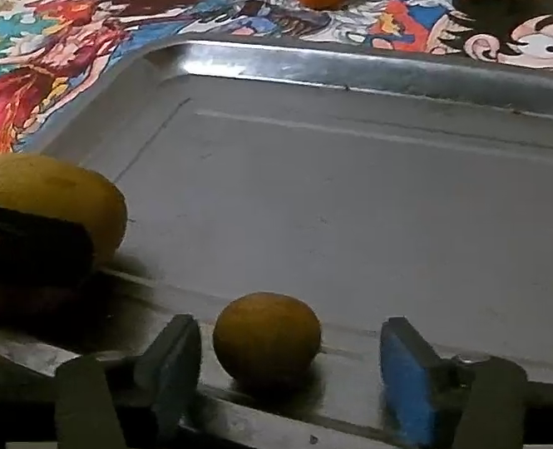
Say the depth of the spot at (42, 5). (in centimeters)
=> roughly 37.3 cm
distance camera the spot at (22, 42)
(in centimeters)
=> roughly 34.2 cm
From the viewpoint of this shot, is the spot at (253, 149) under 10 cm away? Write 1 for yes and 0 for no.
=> 0
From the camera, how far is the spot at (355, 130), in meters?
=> roughly 0.265 m
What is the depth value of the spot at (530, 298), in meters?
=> roughly 0.192 m
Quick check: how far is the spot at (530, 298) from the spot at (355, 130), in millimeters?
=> roughly 109 mm
